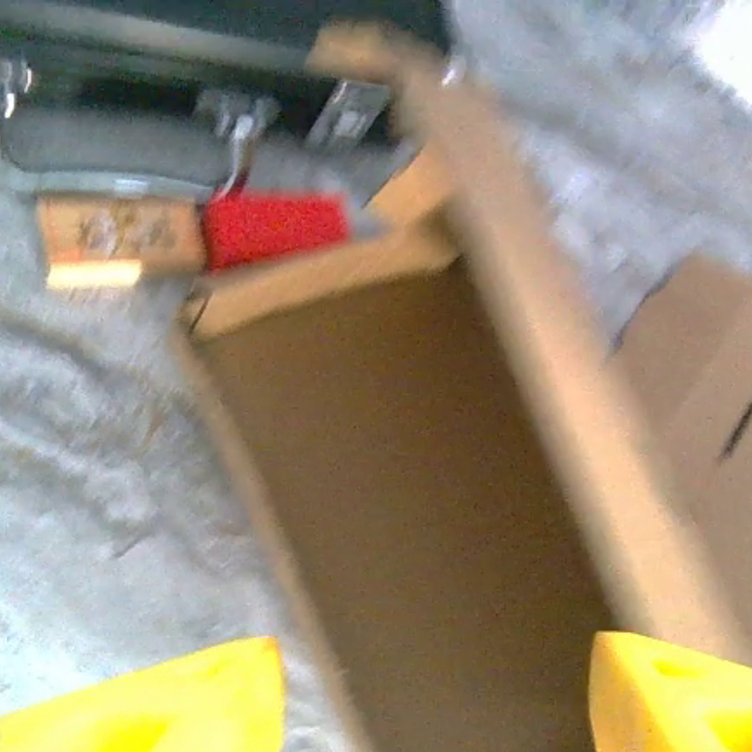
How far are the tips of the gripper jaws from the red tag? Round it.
9 inches
